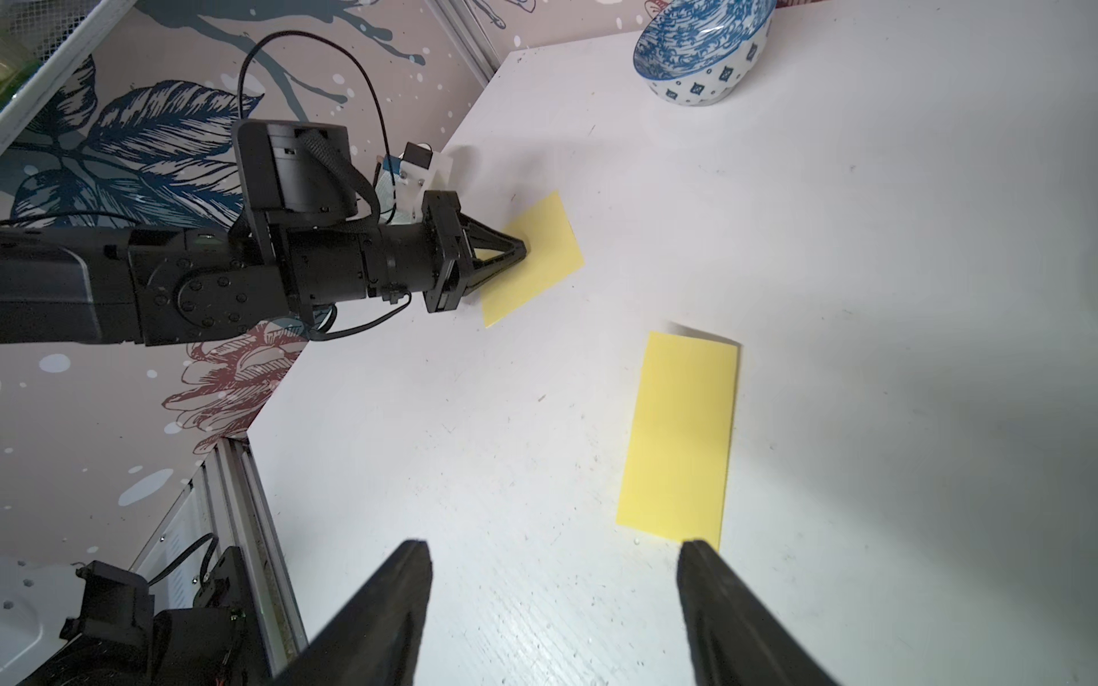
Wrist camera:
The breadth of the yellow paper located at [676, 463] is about 5.9 centimetres.
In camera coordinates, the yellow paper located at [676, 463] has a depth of 23.9 centimetres.
